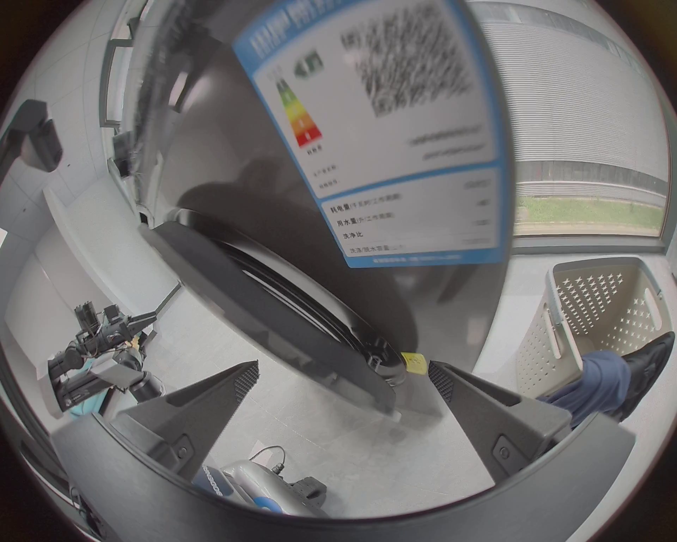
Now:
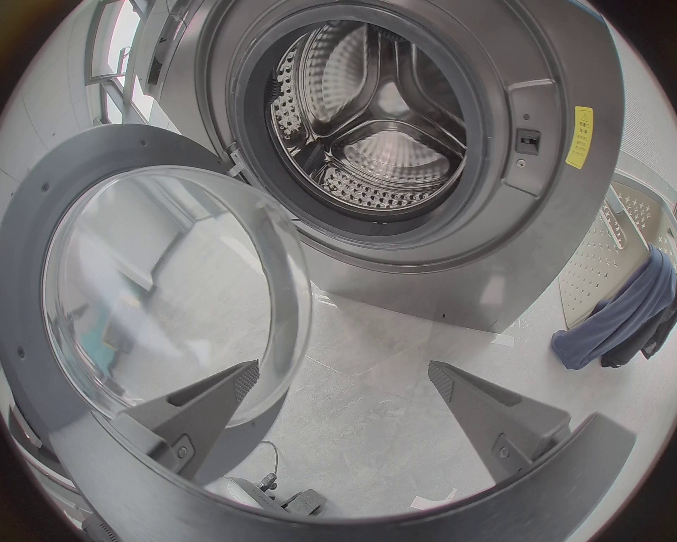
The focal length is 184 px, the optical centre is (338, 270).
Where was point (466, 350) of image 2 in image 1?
[415, 430]
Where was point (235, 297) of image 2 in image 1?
[228, 361]
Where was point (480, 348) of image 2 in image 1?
[428, 428]
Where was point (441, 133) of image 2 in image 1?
hidden
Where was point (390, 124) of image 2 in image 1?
hidden
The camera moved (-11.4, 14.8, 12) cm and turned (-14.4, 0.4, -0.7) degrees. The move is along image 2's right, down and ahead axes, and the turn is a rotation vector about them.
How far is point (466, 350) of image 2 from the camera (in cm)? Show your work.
Match in image 1: (415, 430)
Lens distortion: too large to triangulate
Depth by eye ≈ 39.2 cm
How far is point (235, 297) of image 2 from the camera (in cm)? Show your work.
Match in image 1: (228, 361)
Lens distortion: too large to triangulate
Depth by eye ≈ 92.0 cm
